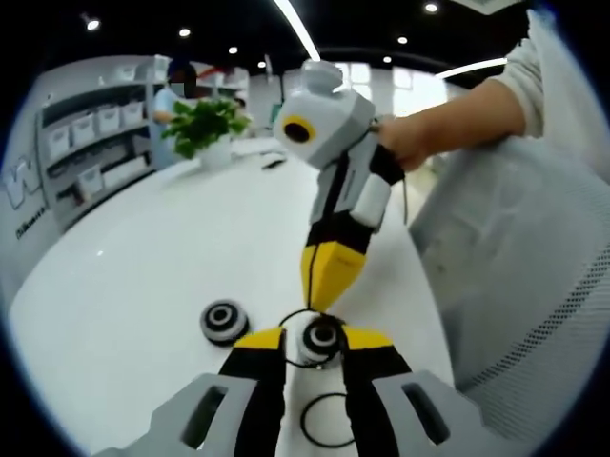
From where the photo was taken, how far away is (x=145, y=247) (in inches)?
10.58

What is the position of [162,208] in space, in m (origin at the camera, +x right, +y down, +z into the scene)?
(-0.369, -0.062, 0.408)

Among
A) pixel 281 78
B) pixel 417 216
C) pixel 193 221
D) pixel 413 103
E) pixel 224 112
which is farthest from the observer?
pixel 413 103

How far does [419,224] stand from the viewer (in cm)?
27.3

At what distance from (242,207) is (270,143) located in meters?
1.019

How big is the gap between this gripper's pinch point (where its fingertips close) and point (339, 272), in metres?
0.039

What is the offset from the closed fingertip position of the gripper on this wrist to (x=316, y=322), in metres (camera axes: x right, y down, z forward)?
(0.002, 0.008, 0.026)

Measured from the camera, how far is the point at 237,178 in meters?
0.551

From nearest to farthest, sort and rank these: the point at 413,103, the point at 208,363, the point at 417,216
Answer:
1. the point at 208,363
2. the point at 417,216
3. the point at 413,103

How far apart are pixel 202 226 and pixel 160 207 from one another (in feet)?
0.769

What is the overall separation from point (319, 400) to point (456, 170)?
303 millimetres

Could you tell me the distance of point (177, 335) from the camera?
14.3 cm

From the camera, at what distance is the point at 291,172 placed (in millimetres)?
554

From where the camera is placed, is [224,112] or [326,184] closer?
[326,184]

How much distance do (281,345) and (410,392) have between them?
0.208ft

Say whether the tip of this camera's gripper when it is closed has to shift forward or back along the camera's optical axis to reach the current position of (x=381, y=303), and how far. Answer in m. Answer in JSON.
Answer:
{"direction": "forward", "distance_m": 0.061}

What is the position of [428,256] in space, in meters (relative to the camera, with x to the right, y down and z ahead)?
(0.159, 0.031, 0.239)

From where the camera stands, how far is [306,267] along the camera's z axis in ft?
0.500

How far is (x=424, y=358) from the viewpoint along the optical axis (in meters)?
0.121

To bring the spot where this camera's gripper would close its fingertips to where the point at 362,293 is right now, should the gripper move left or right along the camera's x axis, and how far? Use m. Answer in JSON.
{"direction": "right", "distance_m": 0.048}

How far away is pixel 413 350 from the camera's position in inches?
5.11

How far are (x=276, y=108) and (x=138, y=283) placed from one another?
2.033m

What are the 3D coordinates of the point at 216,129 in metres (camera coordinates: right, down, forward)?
(-0.335, -0.378, 0.606)

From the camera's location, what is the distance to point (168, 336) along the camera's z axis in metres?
0.140

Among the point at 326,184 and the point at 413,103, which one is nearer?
the point at 326,184

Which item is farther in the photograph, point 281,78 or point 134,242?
point 281,78

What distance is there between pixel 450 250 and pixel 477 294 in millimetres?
74
